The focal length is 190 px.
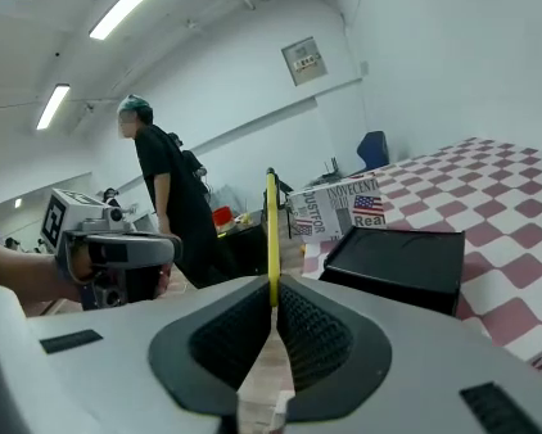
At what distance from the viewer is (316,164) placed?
265.4cm

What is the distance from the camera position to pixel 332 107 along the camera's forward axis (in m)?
2.245

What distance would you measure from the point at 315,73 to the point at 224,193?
215.4 centimetres

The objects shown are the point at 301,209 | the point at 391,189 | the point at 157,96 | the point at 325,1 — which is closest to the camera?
the point at 301,209

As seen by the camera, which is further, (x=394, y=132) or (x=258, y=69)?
(x=258, y=69)

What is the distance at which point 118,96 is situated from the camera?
266.3 centimetres

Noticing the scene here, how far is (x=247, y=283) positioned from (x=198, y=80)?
320.5 centimetres

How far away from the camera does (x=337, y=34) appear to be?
1.754 metres

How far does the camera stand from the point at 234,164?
2878 mm

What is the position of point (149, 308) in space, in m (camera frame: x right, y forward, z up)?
(-0.048, 0.070, -0.038)

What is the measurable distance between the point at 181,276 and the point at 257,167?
185.1 centimetres

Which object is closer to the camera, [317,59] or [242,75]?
[317,59]

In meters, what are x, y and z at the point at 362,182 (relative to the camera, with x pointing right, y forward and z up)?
(0.230, 0.451, 0.080)

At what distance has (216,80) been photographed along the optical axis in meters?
2.305

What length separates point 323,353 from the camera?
0.259 ft

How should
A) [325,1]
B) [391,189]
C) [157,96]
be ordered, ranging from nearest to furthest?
[391,189]
[325,1]
[157,96]

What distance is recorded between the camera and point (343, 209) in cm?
51.1

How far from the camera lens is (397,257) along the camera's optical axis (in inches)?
12.65

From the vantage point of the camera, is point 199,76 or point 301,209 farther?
point 199,76

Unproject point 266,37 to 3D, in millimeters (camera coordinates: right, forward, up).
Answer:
(-75, 1926, 2375)

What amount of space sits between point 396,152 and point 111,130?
4.932 metres

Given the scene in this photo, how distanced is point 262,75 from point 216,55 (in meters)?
0.775

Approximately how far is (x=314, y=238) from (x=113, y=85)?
13.192 feet
